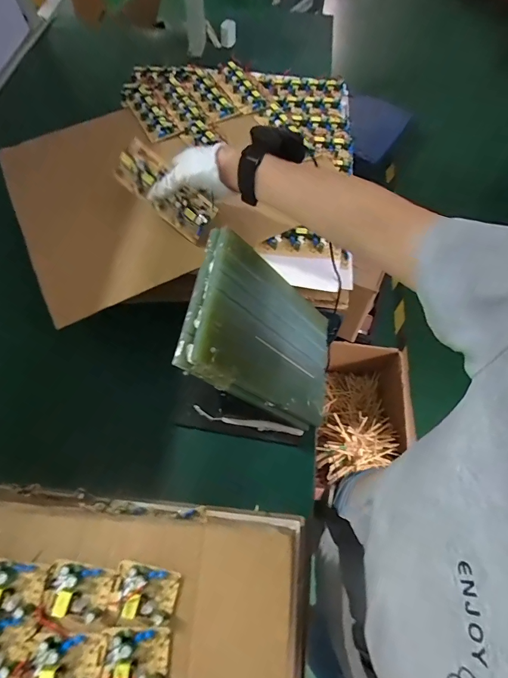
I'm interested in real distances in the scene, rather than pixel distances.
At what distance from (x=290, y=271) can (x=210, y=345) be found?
22.1 centimetres

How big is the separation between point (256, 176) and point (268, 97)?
0.346m

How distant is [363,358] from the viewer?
3.929 ft

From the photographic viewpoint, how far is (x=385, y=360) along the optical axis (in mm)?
1190

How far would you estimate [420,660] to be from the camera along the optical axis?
0.223 m

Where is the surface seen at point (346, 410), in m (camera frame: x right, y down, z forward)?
(0.310, 0.238, 1.238)

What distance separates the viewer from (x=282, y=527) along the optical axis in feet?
1.432

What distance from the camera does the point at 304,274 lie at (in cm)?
54.5

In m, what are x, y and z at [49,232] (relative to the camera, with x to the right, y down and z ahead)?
(-0.305, -0.160, 0.553)

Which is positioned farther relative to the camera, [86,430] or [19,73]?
[19,73]

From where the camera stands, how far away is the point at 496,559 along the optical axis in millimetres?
193

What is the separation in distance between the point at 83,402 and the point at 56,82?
3.046 ft

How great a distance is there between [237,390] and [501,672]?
30.2 centimetres

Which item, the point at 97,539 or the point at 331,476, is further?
the point at 331,476

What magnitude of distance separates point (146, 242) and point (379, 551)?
48.4 centimetres

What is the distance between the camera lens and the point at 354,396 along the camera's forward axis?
1259 millimetres

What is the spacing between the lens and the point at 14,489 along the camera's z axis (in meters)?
0.443

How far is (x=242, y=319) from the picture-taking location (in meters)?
0.436

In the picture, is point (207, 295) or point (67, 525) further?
point (207, 295)

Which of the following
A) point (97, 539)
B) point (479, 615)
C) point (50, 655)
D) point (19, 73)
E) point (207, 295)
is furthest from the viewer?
point (19, 73)

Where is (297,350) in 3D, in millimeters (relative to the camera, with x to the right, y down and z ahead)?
(62, 16, 520)

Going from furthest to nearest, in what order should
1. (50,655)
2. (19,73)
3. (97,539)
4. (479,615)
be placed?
(19,73) → (97,539) → (50,655) → (479,615)

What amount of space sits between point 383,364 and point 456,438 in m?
1.028
